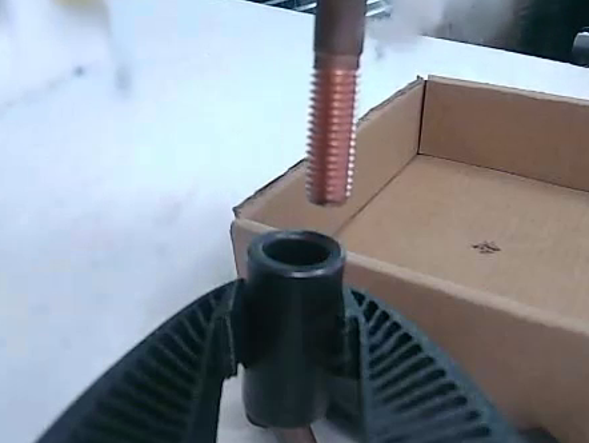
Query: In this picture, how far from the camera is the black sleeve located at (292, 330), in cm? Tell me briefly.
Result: The depth of the black sleeve located at (292, 330) is 11.7 centimeters.
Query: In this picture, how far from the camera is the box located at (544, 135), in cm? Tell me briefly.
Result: The depth of the box located at (544, 135) is 26.8 centimeters.
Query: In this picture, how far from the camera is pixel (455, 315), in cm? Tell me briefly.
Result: The depth of pixel (455, 315) is 15.5 centimeters.
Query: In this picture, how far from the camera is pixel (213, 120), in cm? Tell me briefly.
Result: The depth of pixel (213, 120) is 33.0 centimeters.
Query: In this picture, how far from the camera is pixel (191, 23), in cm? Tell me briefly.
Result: The depth of pixel (191, 23) is 46.9 centimeters.
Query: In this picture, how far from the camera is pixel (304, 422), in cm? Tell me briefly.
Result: The depth of pixel (304, 422) is 12.7 centimeters.
